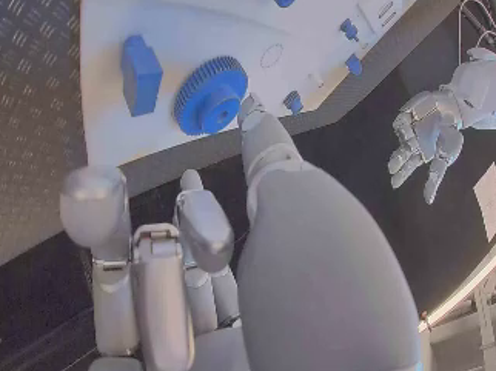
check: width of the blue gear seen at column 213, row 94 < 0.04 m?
No.

